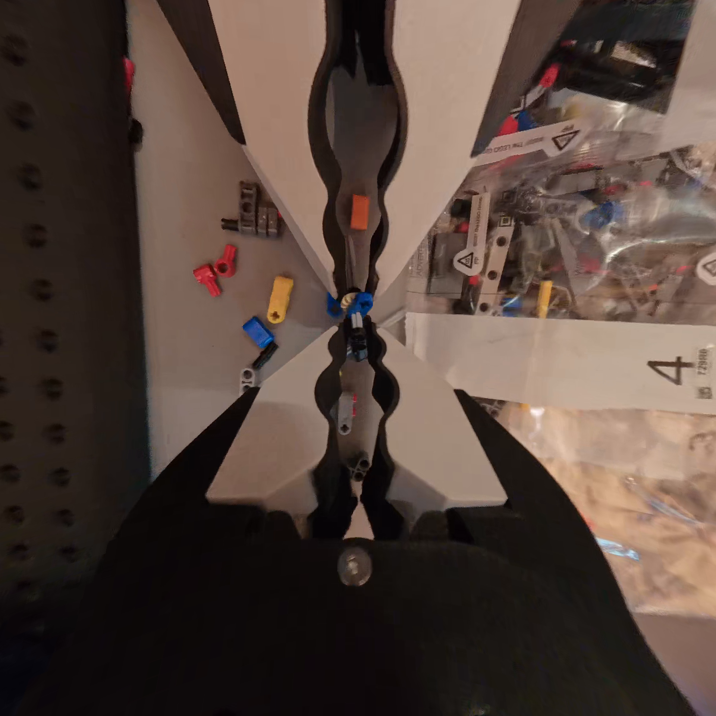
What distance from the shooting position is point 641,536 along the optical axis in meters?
0.16

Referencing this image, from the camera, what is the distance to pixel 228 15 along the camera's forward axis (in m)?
0.06

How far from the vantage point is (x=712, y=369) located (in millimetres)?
138

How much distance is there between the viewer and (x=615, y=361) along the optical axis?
13.9 centimetres

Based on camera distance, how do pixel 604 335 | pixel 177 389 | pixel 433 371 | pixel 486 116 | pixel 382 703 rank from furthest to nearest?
pixel 177 389 → pixel 604 335 → pixel 433 371 → pixel 486 116 → pixel 382 703

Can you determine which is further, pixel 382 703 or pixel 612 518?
pixel 612 518

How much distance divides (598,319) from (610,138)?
8.1cm

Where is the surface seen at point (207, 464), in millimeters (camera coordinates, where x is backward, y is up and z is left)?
(-70, -25, 35)

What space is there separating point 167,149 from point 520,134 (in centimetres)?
15.1

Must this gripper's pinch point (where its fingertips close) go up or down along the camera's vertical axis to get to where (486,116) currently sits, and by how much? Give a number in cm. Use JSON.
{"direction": "up", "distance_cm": 4.4}

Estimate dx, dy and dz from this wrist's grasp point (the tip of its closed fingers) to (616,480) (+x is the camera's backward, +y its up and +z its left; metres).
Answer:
(-0.019, -0.085, -0.147)

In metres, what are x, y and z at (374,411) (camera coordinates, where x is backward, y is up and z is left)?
(-0.172, -0.030, -0.009)

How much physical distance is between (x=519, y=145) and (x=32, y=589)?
0.981ft

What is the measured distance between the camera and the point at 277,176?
8.7cm

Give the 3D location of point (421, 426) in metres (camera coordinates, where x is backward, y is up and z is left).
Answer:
(-0.081, -0.018, -0.017)

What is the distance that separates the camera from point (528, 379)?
0.463ft

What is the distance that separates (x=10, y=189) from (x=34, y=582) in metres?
0.18

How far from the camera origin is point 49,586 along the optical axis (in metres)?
0.15

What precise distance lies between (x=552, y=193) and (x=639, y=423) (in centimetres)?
13.3

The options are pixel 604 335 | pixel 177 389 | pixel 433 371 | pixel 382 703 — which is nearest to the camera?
pixel 382 703

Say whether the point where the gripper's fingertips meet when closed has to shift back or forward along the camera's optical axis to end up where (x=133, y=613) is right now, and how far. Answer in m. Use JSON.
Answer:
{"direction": "back", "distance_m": 0.105}

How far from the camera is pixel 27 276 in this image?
125 mm

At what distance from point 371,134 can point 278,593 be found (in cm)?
17.5

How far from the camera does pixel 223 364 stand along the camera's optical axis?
16.0 centimetres

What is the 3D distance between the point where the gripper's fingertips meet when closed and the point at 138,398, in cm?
11.8

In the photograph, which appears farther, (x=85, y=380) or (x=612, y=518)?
(x=612, y=518)

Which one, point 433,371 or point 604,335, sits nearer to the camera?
point 433,371
